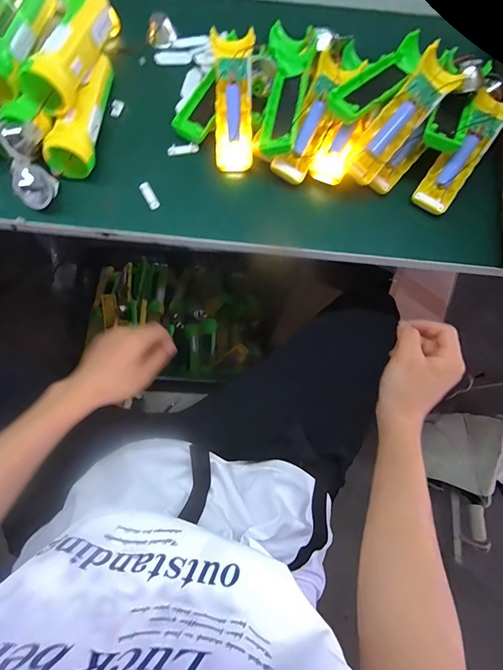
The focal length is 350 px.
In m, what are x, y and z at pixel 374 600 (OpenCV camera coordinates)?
(0.114, 0.246, 0.321)

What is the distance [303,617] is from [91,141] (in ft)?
1.718

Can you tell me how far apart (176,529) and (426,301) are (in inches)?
35.41

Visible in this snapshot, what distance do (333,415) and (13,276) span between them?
50.55 inches

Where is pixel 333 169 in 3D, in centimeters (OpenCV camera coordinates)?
(9.9, -20.0, 42.2)

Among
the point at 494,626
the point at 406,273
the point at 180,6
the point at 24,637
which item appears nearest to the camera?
the point at 24,637

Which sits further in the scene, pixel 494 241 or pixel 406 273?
pixel 406 273

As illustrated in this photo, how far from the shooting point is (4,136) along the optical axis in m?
0.392

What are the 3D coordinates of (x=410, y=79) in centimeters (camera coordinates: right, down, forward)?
(17.9, -28.9, 39.1)

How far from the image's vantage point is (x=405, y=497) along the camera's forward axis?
33.7 centimetres

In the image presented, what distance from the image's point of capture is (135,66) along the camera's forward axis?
485 millimetres

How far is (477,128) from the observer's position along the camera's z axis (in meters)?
0.405

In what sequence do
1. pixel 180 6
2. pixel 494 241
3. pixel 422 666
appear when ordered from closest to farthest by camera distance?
pixel 422 666 < pixel 494 241 < pixel 180 6

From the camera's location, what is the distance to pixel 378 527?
345 mm

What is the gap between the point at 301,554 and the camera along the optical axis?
0.402 m

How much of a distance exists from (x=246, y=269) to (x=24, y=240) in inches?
30.34

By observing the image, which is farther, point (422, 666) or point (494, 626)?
point (494, 626)

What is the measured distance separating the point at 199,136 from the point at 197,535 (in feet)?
1.470

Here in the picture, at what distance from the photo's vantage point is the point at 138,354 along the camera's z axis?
1.379 feet

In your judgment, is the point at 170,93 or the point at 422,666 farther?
the point at 170,93

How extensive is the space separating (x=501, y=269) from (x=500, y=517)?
1.285 meters

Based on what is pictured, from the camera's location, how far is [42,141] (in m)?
0.397

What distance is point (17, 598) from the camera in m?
0.243
